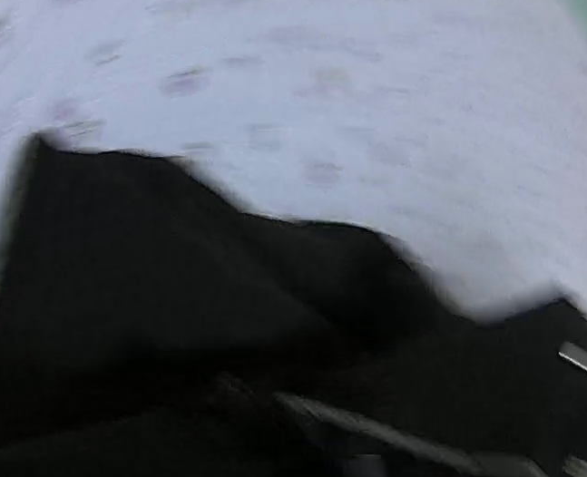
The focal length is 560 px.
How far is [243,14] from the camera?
10.17 inches

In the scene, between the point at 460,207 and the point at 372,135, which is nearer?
the point at 372,135

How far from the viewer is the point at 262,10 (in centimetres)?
26.9

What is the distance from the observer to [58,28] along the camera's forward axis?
186 millimetres

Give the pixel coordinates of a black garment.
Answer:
(215, 323)

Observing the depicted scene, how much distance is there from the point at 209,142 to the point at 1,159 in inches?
3.54

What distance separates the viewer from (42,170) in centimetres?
18.3

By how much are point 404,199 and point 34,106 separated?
0.753 feet

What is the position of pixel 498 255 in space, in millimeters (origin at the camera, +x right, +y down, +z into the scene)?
(169, 10, 442)

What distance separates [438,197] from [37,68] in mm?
276

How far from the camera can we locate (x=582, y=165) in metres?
0.660

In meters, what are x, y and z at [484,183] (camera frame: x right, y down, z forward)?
(0.153, -0.047, 0.434)

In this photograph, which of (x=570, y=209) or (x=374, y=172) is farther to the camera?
(x=570, y=209)

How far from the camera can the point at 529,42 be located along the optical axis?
1.834ft

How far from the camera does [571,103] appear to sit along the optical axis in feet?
2.122

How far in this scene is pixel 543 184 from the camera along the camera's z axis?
0.540 meters

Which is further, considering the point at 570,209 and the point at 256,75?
the point at 570,209

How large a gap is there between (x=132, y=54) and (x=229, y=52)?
0.053 metres
